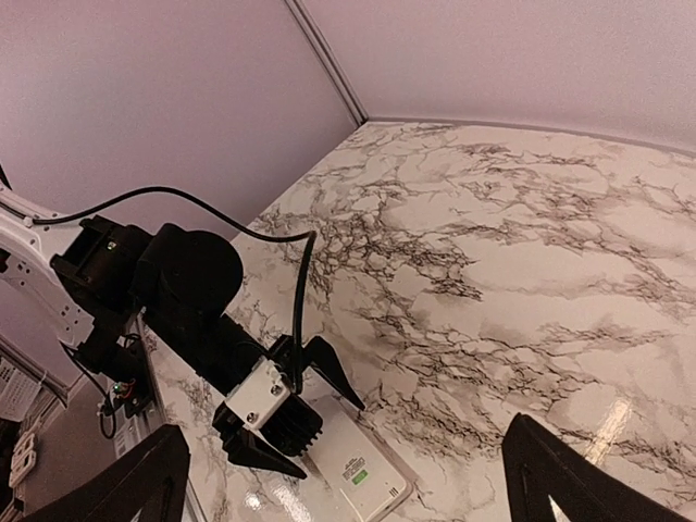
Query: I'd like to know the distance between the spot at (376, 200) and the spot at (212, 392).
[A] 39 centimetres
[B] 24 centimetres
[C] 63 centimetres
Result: [A]
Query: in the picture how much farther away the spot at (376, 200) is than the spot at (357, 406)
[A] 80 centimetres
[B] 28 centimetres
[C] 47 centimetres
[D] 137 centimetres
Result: [B]
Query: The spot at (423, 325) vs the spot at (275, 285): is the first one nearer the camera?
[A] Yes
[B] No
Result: [A]
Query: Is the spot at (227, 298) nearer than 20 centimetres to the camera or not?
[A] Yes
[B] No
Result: [B]
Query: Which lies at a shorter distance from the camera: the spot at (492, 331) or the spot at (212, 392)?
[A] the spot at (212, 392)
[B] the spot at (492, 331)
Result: [B]
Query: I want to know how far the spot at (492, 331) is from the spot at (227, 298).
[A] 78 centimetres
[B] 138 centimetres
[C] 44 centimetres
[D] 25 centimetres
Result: [D]
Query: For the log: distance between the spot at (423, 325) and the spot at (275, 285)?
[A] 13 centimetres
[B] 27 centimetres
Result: [B]
